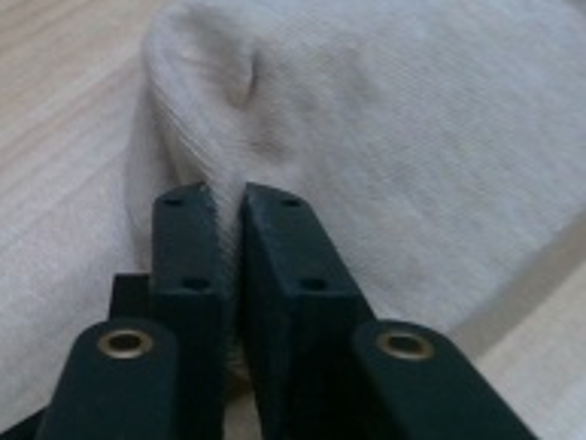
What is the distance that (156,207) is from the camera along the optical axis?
0.303 feet

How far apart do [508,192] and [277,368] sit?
2.11 inches

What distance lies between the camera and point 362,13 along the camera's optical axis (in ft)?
0.42

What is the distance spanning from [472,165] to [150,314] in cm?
6.4

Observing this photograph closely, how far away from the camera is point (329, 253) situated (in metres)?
0.08

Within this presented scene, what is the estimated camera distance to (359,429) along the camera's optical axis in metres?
0.07

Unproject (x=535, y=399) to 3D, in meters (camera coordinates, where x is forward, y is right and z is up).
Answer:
(0.118, 0.039, -0.029)

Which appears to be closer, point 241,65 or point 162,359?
point 162,359

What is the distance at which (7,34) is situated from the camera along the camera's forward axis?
0.13 metres

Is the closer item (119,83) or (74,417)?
(74,417)

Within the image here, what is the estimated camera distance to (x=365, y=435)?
70mm

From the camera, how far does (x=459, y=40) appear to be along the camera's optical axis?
0.13 m

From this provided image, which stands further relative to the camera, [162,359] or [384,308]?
[384,308]

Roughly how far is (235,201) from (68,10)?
7.0 centimetres

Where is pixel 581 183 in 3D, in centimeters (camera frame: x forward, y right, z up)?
(11.6, 4.5, 0.6)

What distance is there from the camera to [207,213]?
3.70 inches

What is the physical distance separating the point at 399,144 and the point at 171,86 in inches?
1.57

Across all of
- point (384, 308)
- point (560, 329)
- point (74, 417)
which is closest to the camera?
point (74, 417)

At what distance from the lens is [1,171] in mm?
120

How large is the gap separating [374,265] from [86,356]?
0.167ft

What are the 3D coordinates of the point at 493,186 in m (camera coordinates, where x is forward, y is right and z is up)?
(0.114, 0.031, 0.005)

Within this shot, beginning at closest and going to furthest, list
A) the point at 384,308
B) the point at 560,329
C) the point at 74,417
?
the point at 74,417 → the point at 384,308 → the point at 560,329

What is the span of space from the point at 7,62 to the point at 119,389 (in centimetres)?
9.6
